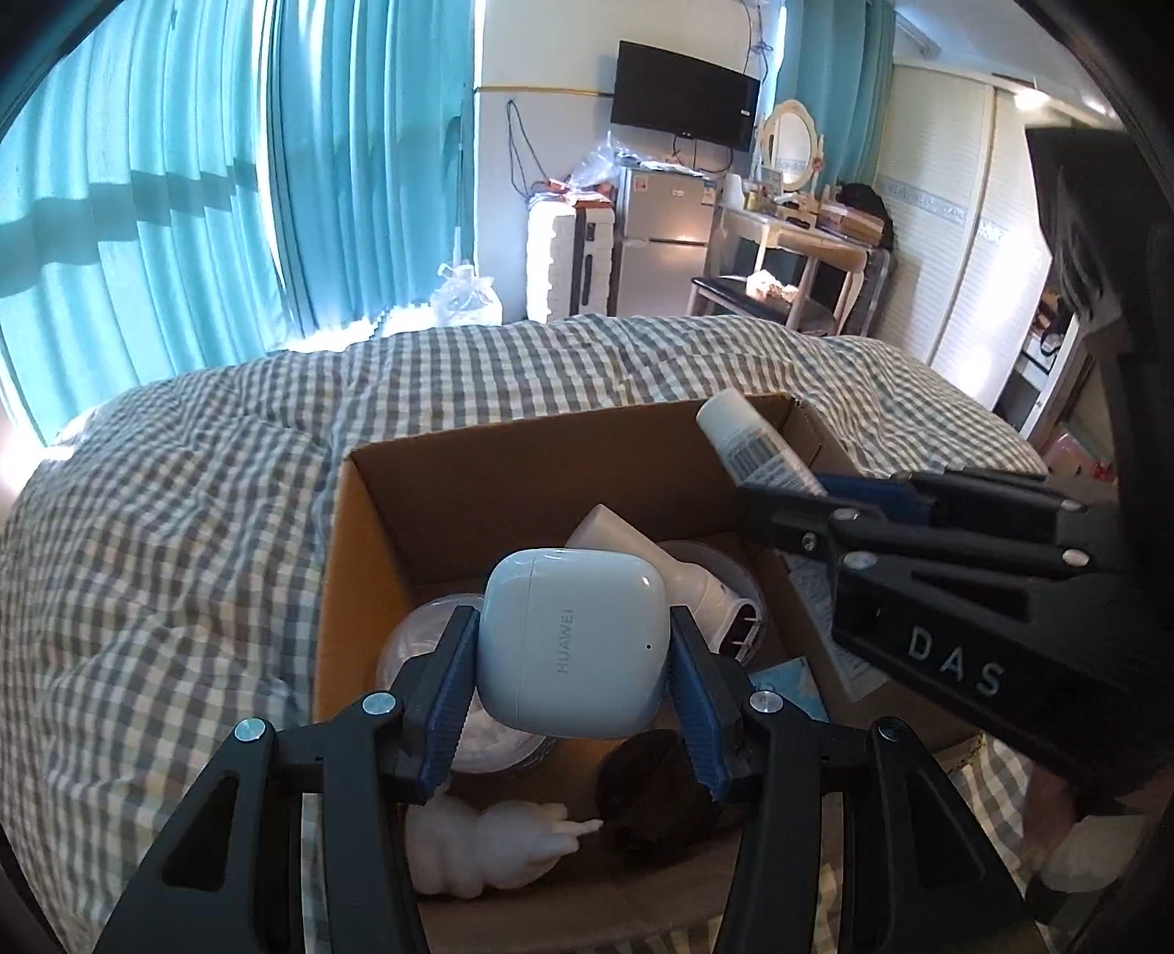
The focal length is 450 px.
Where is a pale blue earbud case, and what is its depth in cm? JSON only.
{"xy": [576, 641], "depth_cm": 10.1}
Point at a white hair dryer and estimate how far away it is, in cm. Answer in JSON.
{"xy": [679, 570], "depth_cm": 20.6}
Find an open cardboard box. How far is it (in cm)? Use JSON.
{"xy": [381, 529], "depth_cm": 20.3}
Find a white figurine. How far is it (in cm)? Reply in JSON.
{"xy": [485, 845], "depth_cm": 13.4}
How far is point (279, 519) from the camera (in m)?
0.26
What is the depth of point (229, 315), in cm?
111.1
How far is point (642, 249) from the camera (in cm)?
160.4
